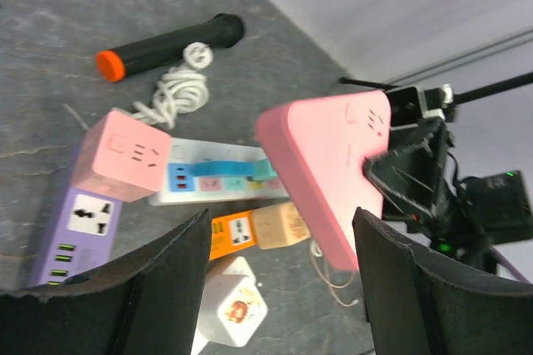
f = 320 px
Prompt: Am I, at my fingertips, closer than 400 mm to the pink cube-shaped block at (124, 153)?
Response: yep

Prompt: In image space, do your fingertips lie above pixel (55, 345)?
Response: Yep.

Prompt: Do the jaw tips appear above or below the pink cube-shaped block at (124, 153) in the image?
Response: In the image, the jaw tips are below the pink cube-shaped block at (124, 153).

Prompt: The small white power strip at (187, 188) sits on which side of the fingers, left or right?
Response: For the small white power strip at (187, 188), it's left.

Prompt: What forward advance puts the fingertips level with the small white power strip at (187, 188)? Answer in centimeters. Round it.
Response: About 16 cm, forward only.

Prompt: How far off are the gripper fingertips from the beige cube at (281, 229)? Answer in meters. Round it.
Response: Roughly 0.28 m.

